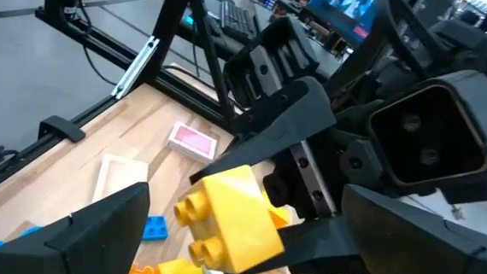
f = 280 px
Please say if the blue brick at (x=155, y=232) is on the left or right of the tool.
Left.
27 centimetres forward along the gripper axis — would that still leave it short of the blue brick at (x=155, y=232)? True or false?
False.
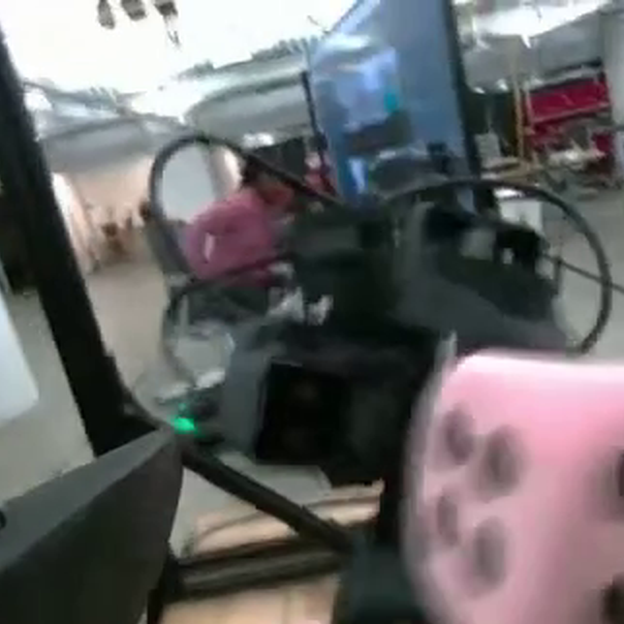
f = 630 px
Please say if the pink die at (x=524, y=539) is on the left or right of the tool.
Right.
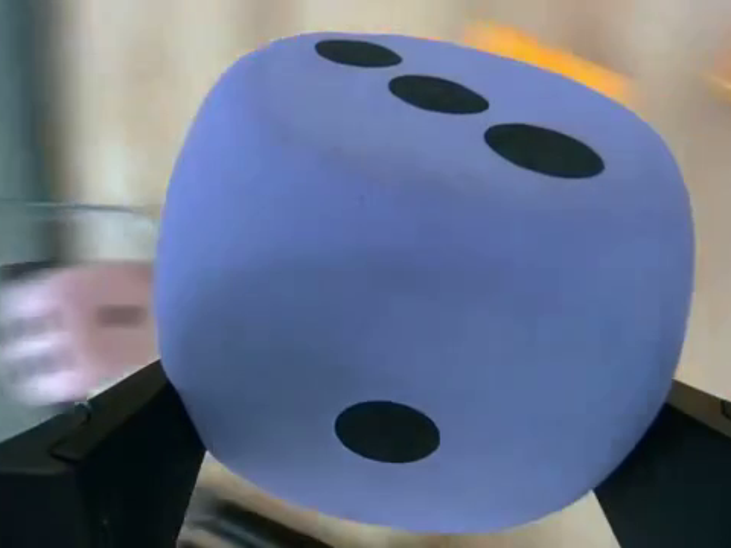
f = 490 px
Please say if the pink die at (x=73, y=329) is on the left or right of the tool.
Left.
